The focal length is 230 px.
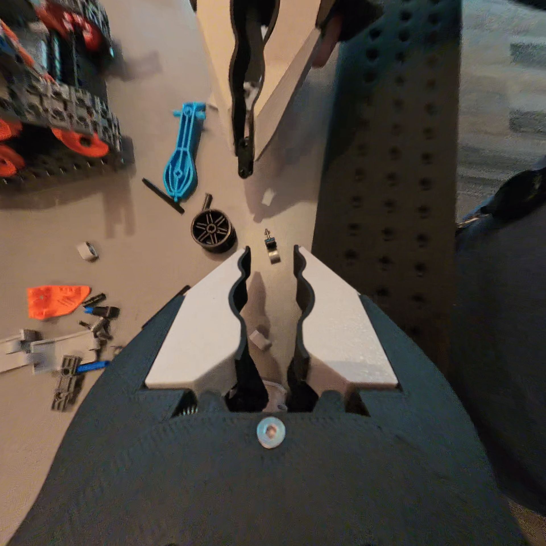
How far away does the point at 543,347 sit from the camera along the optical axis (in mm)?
119

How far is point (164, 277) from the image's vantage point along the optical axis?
185 mm

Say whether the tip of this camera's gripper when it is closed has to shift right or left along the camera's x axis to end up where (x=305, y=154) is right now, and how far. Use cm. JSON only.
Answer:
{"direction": "right", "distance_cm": 2.8}

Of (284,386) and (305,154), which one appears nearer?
(284,386)

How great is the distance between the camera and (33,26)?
0.593 ft

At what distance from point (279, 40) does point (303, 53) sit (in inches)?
0.48

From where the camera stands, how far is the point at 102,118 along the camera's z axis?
0.18 metres

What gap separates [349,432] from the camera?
0.05m

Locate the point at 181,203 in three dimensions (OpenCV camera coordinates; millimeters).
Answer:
(-78, -60, 196)

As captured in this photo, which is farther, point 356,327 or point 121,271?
point 121,271

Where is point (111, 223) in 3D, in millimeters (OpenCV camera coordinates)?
(-137, -42, 195)

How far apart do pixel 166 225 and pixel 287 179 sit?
110mm

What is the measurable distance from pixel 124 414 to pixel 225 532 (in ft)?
0.11

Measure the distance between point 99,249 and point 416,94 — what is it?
285mm

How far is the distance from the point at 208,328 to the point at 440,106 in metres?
0.23

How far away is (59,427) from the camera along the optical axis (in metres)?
0.17

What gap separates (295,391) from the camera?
0.503 feet

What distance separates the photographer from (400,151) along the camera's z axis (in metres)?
0.17

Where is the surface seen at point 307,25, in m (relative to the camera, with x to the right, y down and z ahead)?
(0.016, -0.111, 0.103)

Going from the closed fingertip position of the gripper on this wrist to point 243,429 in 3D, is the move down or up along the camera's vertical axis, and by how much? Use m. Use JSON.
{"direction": "down", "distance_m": 0.049}

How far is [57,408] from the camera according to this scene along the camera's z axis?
0.535 ft

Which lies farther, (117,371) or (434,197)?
(434,197)

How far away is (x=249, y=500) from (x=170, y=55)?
327mm

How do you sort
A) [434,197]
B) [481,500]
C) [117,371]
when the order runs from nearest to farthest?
[481,500], [117,371], [434,197]

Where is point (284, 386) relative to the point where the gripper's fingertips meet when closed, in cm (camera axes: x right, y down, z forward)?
(0.8, 9.8, 1.4)

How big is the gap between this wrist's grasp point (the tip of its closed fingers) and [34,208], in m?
0.22

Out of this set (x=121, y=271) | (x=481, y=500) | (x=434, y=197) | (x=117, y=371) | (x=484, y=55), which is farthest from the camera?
(x=484, y=55)
